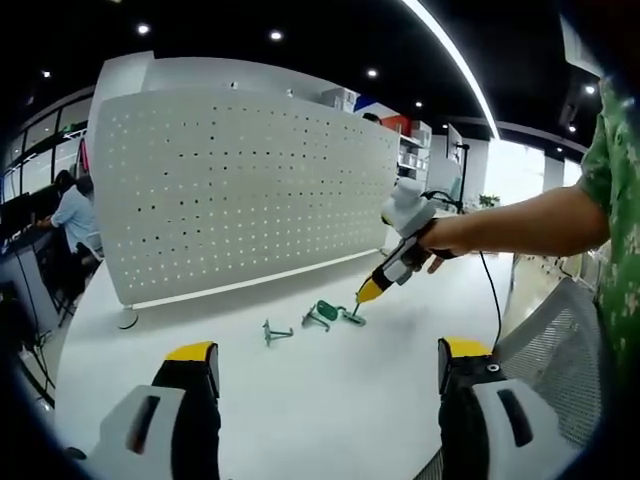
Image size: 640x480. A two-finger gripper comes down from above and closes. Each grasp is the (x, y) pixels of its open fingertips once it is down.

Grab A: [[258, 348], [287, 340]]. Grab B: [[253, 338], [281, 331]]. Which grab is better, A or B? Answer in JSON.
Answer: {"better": "B", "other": "slips"}

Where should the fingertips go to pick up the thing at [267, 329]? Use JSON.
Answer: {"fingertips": [[257, 335], [277, 333]]}

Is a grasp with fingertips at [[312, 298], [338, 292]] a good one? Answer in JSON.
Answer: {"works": false, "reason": "misses"}

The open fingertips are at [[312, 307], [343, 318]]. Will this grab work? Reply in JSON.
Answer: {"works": true}

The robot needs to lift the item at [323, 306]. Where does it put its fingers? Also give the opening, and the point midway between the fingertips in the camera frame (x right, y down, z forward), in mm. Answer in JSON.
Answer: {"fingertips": [[312, 317], [340, 308]], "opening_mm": 56, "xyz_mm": [2, 114, 341]}

